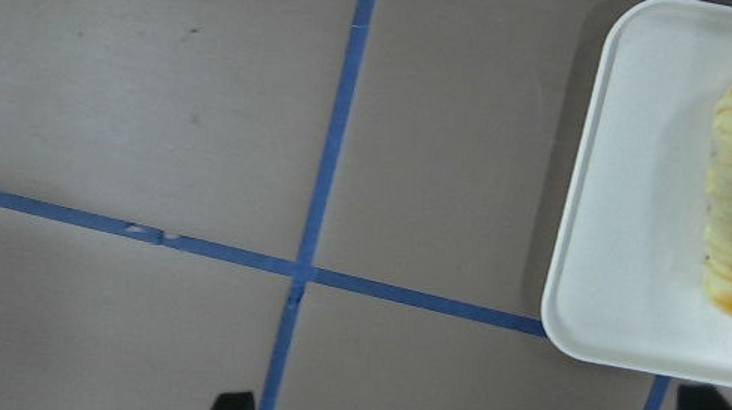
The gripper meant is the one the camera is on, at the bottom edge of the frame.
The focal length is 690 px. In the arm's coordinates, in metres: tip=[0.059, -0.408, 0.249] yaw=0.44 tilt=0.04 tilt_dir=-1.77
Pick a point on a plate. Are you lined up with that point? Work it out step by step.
Plate: at (624, 299)
Spot straight below the gripper: (441, 190)
Error right in the image: about 0.110 m
Error up in the image: about -0.071 m
Image right, in the arm's axes = (cos(yaw), sin(yaw)) = (cos(0.44), sin(0.44)) = (0.905, 0.426)
Image up, in the arm's axes = (-sin(yaw), cos(yaw)) = (-0.426, 0.905)
Move = error right * image right + error up * image up = 0.110 * (0.905, 0.426) + (-0.071) * (-0.426, 0.905) = (0.130, -0.017) m
New position = tip + move = (0.059, -0.408) + (0.130, -0.017) = (0.189, -0.425) m
Length of the move = sqrt(0.130^2 + (-0.017)^2) = 0.131 m
Lined up (within 0.02 m)? 0.131 >= 0.02, so no
